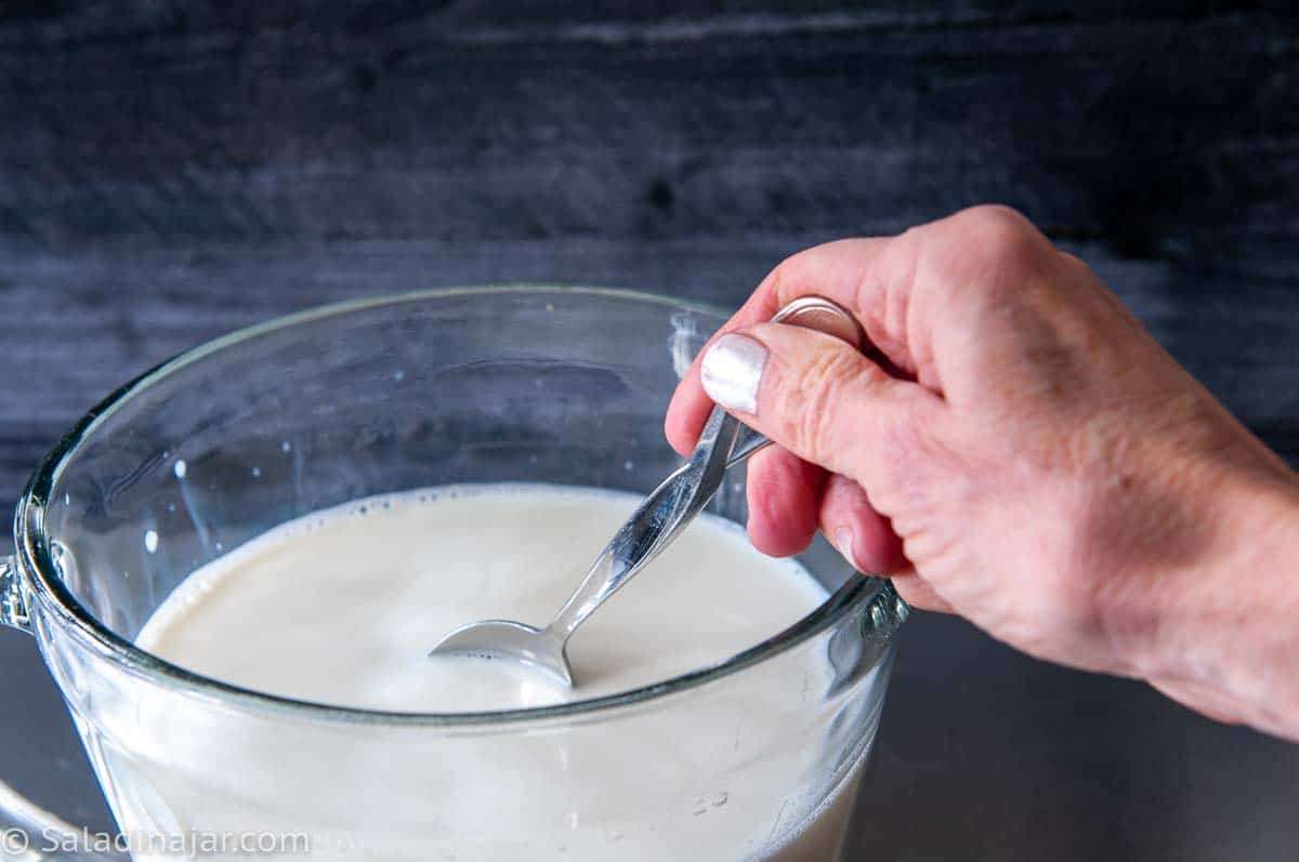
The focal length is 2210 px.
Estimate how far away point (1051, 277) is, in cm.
43.2
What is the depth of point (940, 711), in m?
0.62
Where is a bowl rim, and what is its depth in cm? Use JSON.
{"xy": [292, 706], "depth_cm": 42.0}
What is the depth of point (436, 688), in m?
0.49
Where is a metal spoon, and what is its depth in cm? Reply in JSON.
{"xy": [643, 522], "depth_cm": 50.6}
